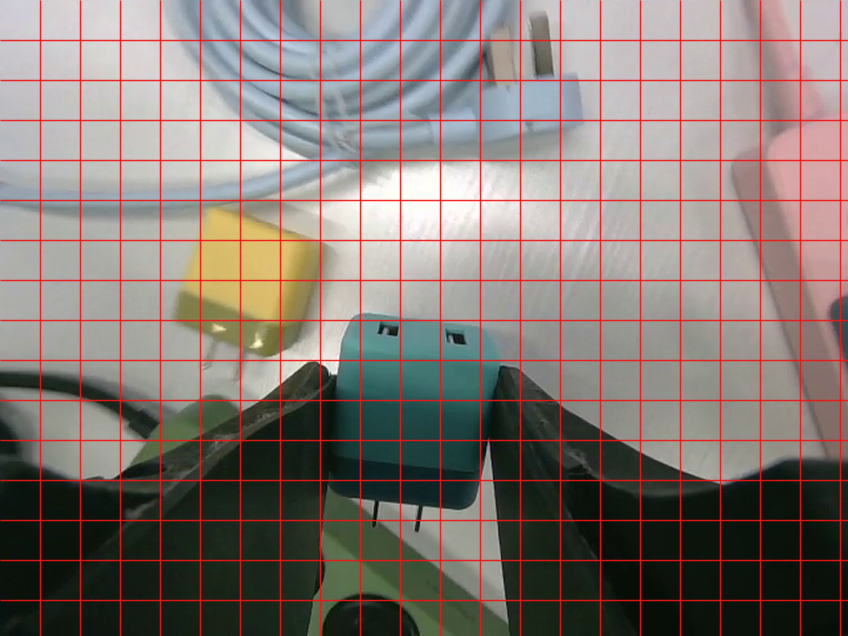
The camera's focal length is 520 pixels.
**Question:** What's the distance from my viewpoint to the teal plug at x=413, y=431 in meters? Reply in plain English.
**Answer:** The teal plug at x=413, y=431 lies at roughly 0.128 m from the camera.

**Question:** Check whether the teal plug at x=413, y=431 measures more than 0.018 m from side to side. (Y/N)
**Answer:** Y

